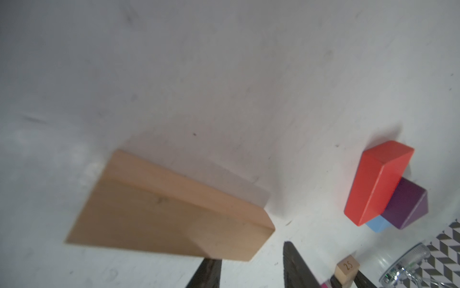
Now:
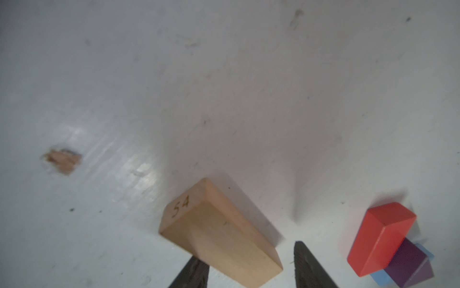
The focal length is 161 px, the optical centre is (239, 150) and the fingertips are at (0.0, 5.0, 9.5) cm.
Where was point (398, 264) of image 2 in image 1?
[395, 206]
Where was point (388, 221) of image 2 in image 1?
[386, 159]
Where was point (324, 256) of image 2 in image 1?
[320, 212]
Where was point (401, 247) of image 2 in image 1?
[398, 187]
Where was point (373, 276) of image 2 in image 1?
[370, 225]
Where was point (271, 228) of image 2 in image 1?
[255, 188]
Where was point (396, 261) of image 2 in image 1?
[393, 204]
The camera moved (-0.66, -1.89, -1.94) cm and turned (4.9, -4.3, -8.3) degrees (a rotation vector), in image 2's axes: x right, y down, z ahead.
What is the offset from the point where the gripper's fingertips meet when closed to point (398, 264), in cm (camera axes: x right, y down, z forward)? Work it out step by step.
Same point in image 1: (395, 206)
Lens distortion: small
Corrected for the turn = (395, 206) rotated by (-4.9, 4.3, 8.3) degrees = (416, 253)
Disparity in x = 416 − 398 = 18 px
Pixels from centre = 416 − 239 = 177 px
Depth = (focal length × move right − pixels from centre × move ahead) ÷ disparity = (161 × (-0.66) − 177 × (-1.94)) ÷ 18 = (-106.26 − (-343.38)) ÷ 18 = 237.12 ÷ 18 = 13.2 cm
Right of the camera ≈ 13.1 cm
Down from the camera ≈ 8.8 cm
From the fingertips = (right, down, depth) − fingertips = (13.1, 8.8, 13.2) − (0.0, 5.0, 9.5) = (13.1, 3.8, 3.7) cm
Is that point where the fingertips would close? no
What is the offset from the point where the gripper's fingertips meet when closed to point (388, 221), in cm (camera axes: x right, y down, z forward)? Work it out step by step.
Same point in image 1: (386, 159)
Lens distortion: small, but non-square pixels can throw off triangulation
Depth by eye ≈ 11.4 cm
Right of the camera ≈ 10.6 cm
Down from the camera ≈ 4.7 cm
From the fingertips = (right, down, depth) − fingertips = (10.6, 4.7, 11.4) − (0.0, 5.0, 9.5) = (10.6, -0.3, 1.9) cm
Is that point where the fingertips would close? no
